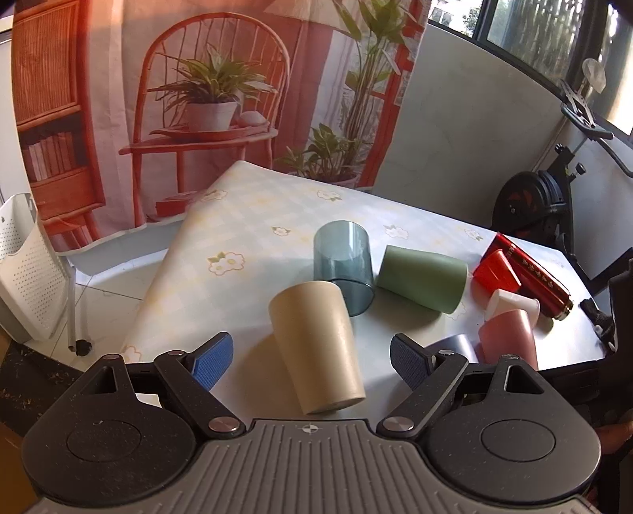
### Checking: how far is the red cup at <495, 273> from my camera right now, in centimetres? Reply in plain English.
Relative to the camera, the red cup at <495, 273> sits at a depth of 38.5 centimetres.

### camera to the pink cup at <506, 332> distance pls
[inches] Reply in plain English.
Seen from the camera, the pink cup at <506, 332> lies at a depth of 11.0 inches.

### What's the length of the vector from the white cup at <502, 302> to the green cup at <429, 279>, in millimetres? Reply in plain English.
The segment joining the white cup at <502, 302> and the green cup at <429, 279> has a length of 123 millimetres.

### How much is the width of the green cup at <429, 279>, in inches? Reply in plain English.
To fit around the green cup at <429, 279>, the fingers should spread 2.5 inches.

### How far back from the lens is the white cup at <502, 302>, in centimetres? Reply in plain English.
In camera coordinates, the white cup at <502, 302> has a depth of 33.4 centimetres.

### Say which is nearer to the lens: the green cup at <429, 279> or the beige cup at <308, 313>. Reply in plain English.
When the green cup at <429, 279> and the beige cup at <308, 313> are compared by distance to the camera, the closer is the beige cup.

